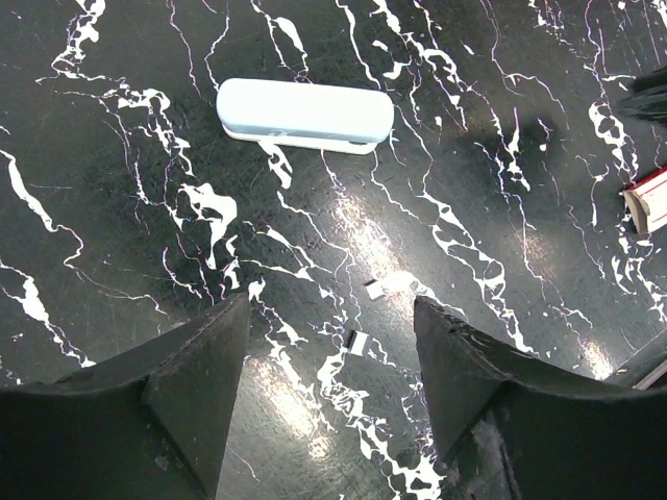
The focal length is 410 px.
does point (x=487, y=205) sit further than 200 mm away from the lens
yes
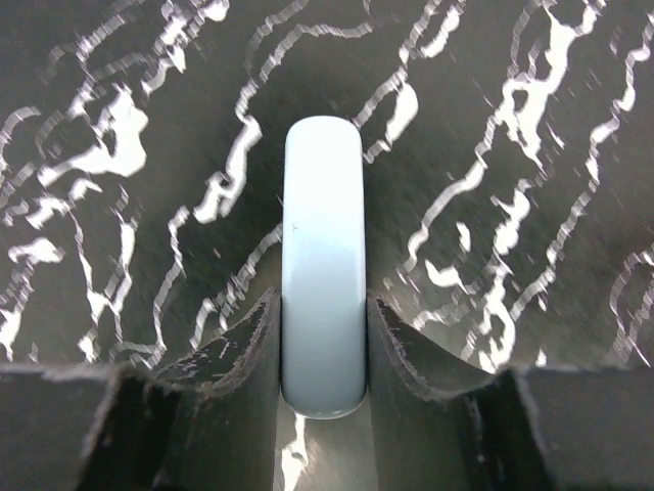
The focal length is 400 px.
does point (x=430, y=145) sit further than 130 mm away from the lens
yes
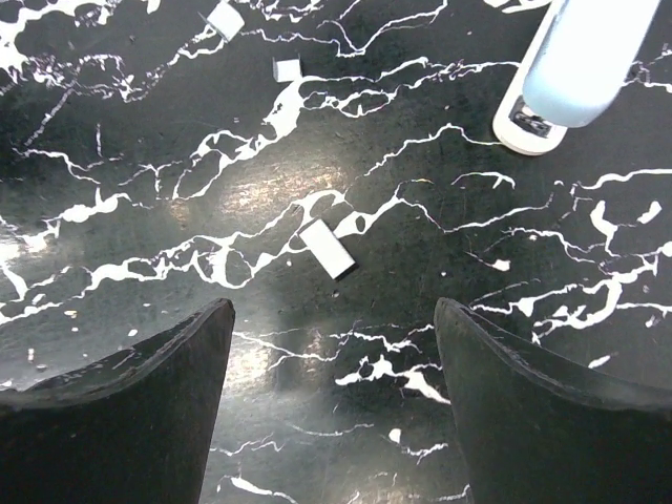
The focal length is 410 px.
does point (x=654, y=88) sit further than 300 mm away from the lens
no
